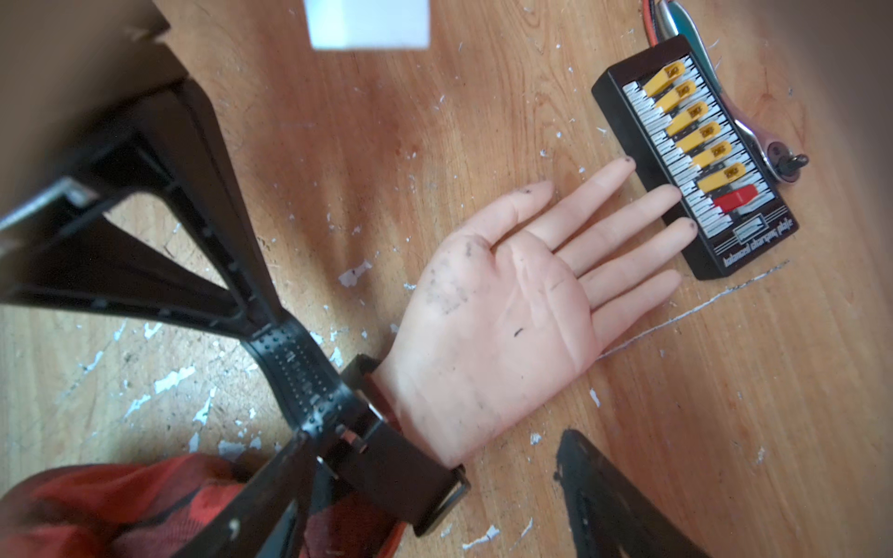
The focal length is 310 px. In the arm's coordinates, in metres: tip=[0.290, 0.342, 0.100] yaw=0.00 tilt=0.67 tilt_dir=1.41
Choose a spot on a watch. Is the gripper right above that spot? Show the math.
Watch: at (401, 463)
Where the gripper would land: (426, 414)
Error right in the image ≈ -0.011 m
Error up in the image ≈ -0.013 m
Image right, in the arm's axes = (cos(yaw), sin(yaw)) = (cos(0.00), sin(0.00)) = (1.000, 0.000)
Image up, in the arm's axes = (-sin(yaw), cos(yaw)) = (0.000, 1.000)
Move = error right × image right + error up × image up = -0.011 × (1.000, 0.000) + (-0.013) × (0.000, 1.000) = (-0.011, -0.013) m
New position = tip + move = (0.290, 0.342) + (-0.011, -0.013) = (0.279, 0.329) m
Length of the move = √((-0.011)² + (-0.013)²) = 0.017 m
Lined up (within 0.02 m)? 0.017 < 0.02, so yes
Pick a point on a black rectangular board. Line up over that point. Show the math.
Black rectangular board: at (696, 159)
Where the gripper would land: (426, 414)
Error right in the image ≈ 0.172 m
Error up in the image ≈ 0.136 m
Image right, in the arm's axes = (cos(yaw), sin(yaw)) = (cos(0.00), sin(0.00)) = (1.000, 0.000)
Image up, in the arm's axes = (-sin(yaw), cos(yaw)) = (0.000, 1.000)
Move = error right × image right + error up × image up = 0.172 × (1.000, 0.000) + 0.136 × (0.000, 1.000) = (0.172, 0.136) m
New position = tip + move = (0.290, 0.342) + (0.172, 0.136) = (0.462, 0.478) m
Length of the move = √(0.172² + 0.136²) = 0.219 m
Lined up to begin with (within 0.02 m)? 0.219 ≥ 0.02, so no
